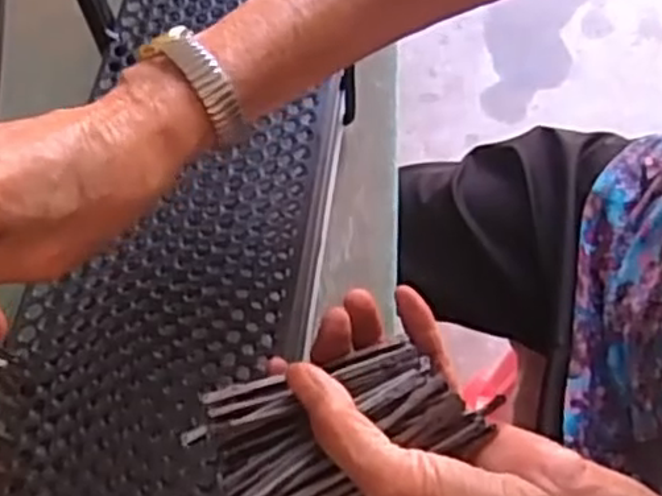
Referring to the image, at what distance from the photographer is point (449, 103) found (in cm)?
131.9

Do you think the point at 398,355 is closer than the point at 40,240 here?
No

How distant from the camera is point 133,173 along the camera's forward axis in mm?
339

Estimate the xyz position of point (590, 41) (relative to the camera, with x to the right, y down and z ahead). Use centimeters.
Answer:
(43.1, -34.4, 136.2)

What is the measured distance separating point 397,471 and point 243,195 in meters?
0.191

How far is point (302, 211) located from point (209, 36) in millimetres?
134

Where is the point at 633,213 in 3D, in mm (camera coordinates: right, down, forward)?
(201, -24, 557)

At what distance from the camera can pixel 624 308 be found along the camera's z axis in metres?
0.517

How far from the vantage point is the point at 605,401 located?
0.548 meters

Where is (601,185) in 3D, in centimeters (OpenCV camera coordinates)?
(19.0, -4.5, 58.7)

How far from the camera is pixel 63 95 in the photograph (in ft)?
1.995

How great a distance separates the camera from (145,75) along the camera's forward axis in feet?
1.179

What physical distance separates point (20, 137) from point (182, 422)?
0.528ft

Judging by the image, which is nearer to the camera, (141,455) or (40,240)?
(40,240)

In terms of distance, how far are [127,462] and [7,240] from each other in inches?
5.23

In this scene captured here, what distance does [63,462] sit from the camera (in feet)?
1.322

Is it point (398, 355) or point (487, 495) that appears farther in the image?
point (398, 355)

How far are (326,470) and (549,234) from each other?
0.325m

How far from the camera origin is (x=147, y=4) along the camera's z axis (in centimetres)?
51.6

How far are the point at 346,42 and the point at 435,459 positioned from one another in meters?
0.190

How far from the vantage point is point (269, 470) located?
1.142ft
